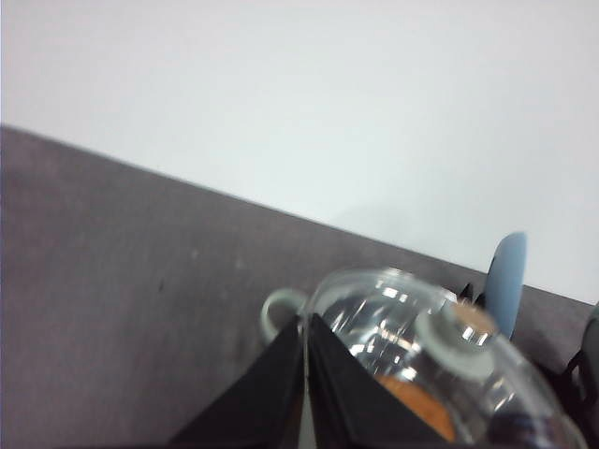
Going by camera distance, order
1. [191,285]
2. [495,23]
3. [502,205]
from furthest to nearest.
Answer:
1. [502,205]
2. [495,23]
3. [191,285]

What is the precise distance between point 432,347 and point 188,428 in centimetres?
29.6

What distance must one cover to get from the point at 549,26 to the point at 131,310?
0.750m

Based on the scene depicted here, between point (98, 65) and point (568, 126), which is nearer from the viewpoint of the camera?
point (98, 65)

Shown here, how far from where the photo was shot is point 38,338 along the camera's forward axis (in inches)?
15.56

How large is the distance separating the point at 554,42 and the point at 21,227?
829mm

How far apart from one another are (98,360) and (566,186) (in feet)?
2.836

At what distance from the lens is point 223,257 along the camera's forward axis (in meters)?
0.615

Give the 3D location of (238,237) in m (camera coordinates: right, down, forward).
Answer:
(-0.117, 0.021, 0.674)

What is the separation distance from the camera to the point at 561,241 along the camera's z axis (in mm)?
928

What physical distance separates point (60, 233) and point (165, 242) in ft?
0.410

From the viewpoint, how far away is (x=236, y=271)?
0.597m

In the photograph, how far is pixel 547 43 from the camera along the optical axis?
704 millimetres

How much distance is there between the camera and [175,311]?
489mm

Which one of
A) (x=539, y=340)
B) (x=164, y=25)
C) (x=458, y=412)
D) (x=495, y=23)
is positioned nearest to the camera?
(x=458, y=412)

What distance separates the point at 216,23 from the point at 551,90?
0.574 meters

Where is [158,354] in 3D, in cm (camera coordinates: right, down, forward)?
(-15.5, 13.2, 43.2)

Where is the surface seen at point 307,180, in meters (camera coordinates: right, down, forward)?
(-0.008, -0.082, 0.791)

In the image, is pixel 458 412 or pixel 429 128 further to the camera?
pixel 429 128

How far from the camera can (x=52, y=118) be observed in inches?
26.93

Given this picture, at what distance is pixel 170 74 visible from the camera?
0.669m

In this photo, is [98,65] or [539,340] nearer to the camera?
[98,65]

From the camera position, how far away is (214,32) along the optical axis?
0.645 metres
